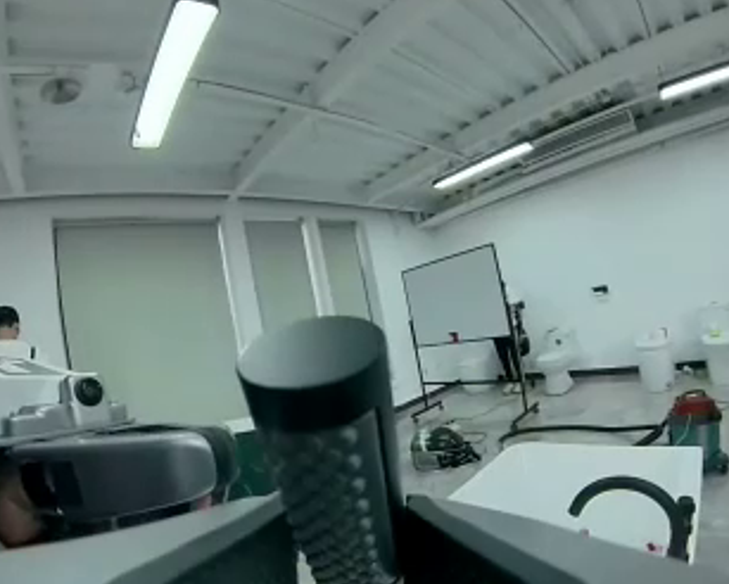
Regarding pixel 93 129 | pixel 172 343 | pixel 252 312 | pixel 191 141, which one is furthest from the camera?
pixel 252 312

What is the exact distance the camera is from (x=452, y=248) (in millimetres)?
5578

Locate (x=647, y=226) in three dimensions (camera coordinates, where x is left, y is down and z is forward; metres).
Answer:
(-3.252, -0.805, 3.533)

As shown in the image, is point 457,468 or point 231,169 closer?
point 457,468

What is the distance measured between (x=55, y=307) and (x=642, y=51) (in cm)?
521.4

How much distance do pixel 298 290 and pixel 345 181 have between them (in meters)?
1.468

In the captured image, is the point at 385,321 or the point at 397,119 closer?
the point at 397,119

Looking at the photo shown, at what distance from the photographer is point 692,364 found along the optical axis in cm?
320.5

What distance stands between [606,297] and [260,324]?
4086 millimetres

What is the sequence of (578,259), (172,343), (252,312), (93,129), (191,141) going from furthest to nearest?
(578,259) > (252,312) > (172,343) > (191,141) > (93,129)

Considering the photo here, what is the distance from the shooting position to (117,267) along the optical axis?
115.71 inches

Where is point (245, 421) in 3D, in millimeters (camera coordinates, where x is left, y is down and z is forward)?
(1108, 1195, 3111)

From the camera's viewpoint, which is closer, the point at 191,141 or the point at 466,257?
the point at 191,141

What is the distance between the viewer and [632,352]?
373.5cm

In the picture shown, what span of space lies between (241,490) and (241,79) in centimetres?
306.9

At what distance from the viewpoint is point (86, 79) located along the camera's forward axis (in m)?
1.377

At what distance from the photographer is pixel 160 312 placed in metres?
3.131

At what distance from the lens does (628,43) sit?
87.70 inches

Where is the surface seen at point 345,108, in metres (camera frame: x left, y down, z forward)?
(0.152, -1.513, 2.802)

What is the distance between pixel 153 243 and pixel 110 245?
40.6cm

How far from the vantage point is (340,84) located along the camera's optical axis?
2.192m

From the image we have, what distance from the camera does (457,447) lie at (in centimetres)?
264.7

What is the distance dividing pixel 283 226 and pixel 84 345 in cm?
245.8
